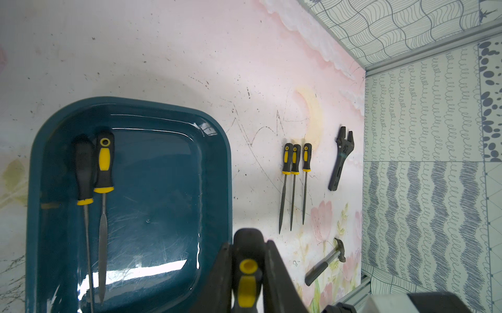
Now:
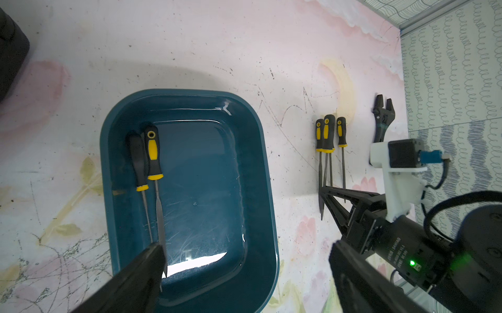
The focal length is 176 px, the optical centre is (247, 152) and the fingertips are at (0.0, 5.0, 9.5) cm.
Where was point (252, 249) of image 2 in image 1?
[205, 272]
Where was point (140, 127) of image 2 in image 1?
[94, 132]
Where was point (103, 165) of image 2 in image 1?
[31, 174]
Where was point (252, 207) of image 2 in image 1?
[211, 226]
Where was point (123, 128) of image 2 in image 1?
[70, 131]
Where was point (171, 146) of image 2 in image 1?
[128, 156]
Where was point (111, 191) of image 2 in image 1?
[39, 205]
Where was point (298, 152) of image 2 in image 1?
[265, 173]
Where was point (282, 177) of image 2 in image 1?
[246, 196]
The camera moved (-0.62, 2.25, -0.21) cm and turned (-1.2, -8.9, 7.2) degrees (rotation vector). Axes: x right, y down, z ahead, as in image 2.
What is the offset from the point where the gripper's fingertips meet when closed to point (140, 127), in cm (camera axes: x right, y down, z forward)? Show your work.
Same point in image 1: (94, 132)
Lens distortion: small
Corrected for the turn = (94, 132) rotated by (1.2, 8.9, -7.2) degrees = (135, 146)
Shift in y = 146 - 127 = 19 px
Pixels from centre = 146 - 152 = -6 px
Depth = (focal length * move down - pixels from centre * move ahead) / shift = (176 * 2.25 - (-6) * (-0.21)) / 19 = (396 - 1.26) / 19 = 394.74 / 19 = 20.8 cm
Right of the camera ~ -12.6 cm
Down from the camera ~ -2.7 cm
From the fingertips = (right, down, depth) - fingertips = (-12.6, -2.7, 20.8) - (0.0, 5.0, 9.5) = (-12.6, -7.7, 11.3) cm
Between the fingers? no
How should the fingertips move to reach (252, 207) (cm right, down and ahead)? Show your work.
Same point in image 1: (211, 226)
Lens distortion: small
Corrected for the turn = (211, 226) rotated by (1.2, 8.9, -7.2) degrees = (248, 223)
Shift in y = 223 - 207 = 16 px
Pixels from centre = 223 - 152 = 71 px
Depth = (focal length * move down - pixels from centre * move ahead) / shift = (176 * 2.25 - 71 * (-0.21)) / 16 = (396 - (-14.91)) / 16 = 410.91 / 16 = 25.7 cm
Right of the camera ~ 0.7 cm
Down from the camera ~ 7.5 cm
From the fingertips = (right, down, depth) - fingertips = (0.7, 7.5, 25.7) - (0.0, 5.0, 9.5) = (0.7, 2.5, 16.2) cm
Between the fingers? no
